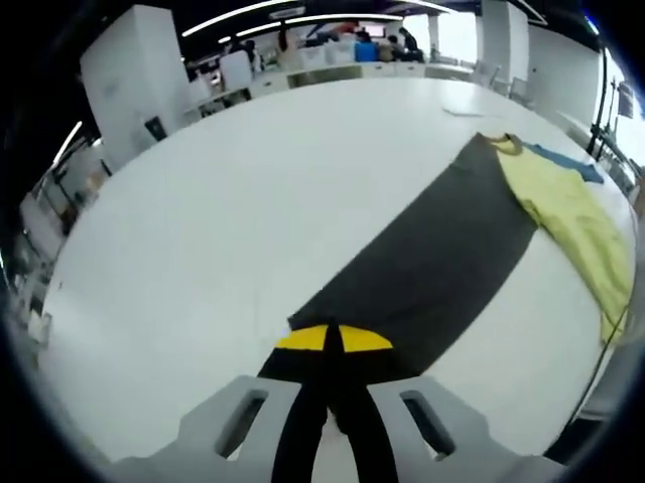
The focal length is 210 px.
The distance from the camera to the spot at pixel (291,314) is 15.1cm.
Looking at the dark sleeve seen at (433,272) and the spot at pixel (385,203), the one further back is the spot at pixel (385,203).
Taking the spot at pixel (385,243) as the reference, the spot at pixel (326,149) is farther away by 13.2cm.
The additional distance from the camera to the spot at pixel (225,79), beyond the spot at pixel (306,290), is 137.5cm.
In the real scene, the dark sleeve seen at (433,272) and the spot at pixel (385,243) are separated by 4.9cm, point to point.
